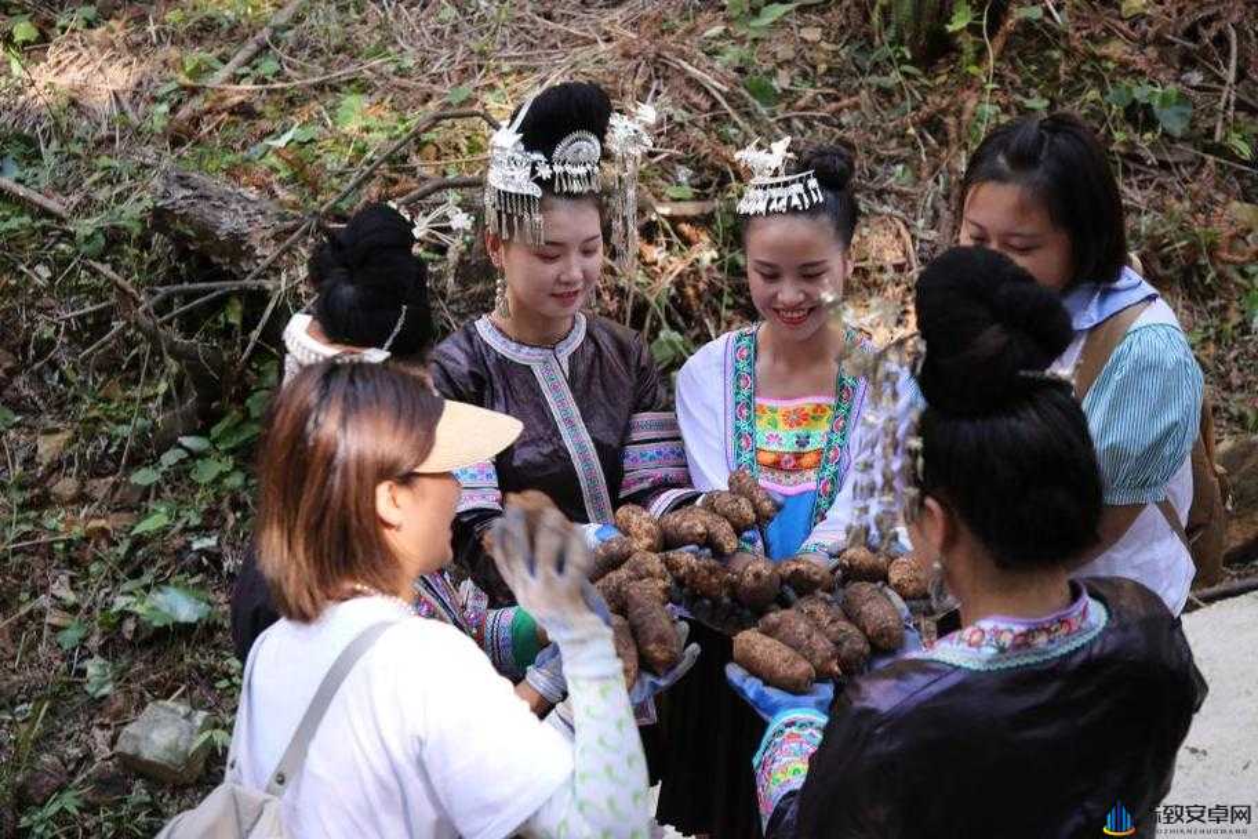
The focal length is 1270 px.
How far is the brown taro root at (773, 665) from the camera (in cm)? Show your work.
Opposite edges: (732, 640), (813, 684)
Actual size ≈ 16.7 cm
Size in pixels = √((813 − 732)² + (684 − 640)²) = 92 px
Depth = focal length × actual size / size in pixels = 1270 × 16.7 / 92 = 230.5 cm
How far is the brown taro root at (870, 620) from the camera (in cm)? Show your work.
Opposite edges: (849, 584), (901, 646)
Actual size ≈ 15.3 cm
Size in pixels = √((901 − 849)² + (646 − 584)²) = 81 px
Depth = focal length × actual size / size in pixels = 1270 × 15.3 / 81 = 239.9 cm
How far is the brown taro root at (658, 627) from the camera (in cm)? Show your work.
Opposite edges: (638, 580), (668, 669)
Actual size ≈ 17.2 cm
Size in pixels = √((668 − 638)² + (669 − 580)²) = 94 px
Depth = focal length × actual size / size in pixels = 1270 × 17.2 / 94 = 232.4 cm
